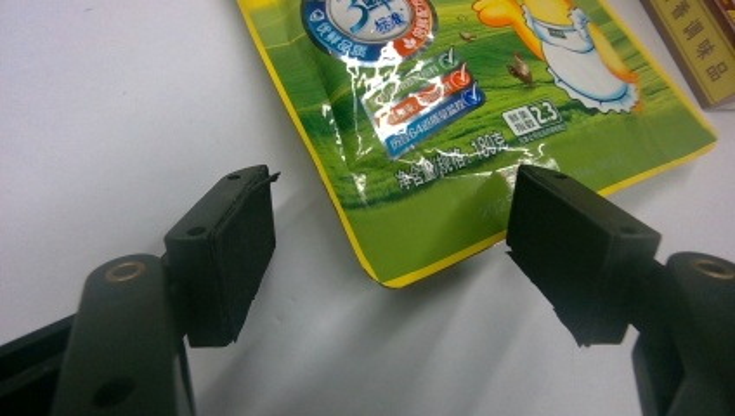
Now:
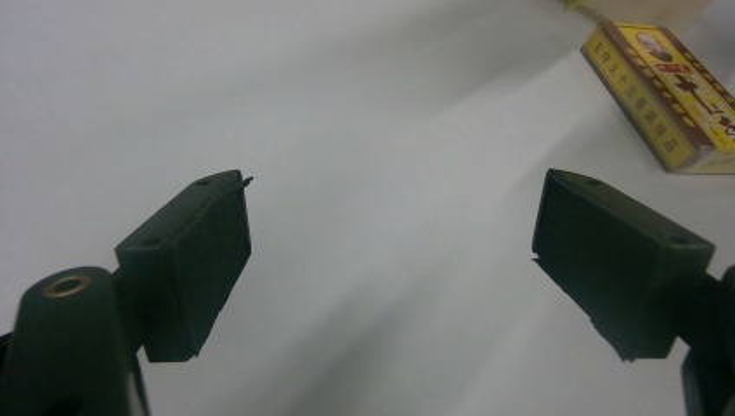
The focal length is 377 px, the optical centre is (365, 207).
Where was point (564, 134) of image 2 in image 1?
hidden
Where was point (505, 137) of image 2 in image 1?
hidden
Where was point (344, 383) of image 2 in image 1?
out of view
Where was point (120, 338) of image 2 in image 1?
on the gripper
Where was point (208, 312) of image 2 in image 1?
on the gripper
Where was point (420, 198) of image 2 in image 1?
hidden
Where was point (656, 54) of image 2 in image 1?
out of view
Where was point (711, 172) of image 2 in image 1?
out of view
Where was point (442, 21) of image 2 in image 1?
out of view
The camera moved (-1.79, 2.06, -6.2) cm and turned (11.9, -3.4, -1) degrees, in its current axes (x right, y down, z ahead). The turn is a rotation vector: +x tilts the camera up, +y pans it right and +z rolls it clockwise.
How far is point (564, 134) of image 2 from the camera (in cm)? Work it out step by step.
Same point in image 1: hidden, so can't triangulate
Estimated depth ≈ 22.5 cm
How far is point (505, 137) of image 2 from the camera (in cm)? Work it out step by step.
Same point in image 1: hidden, so can't triangulate
Estimated depth ≈ 21.3 cm
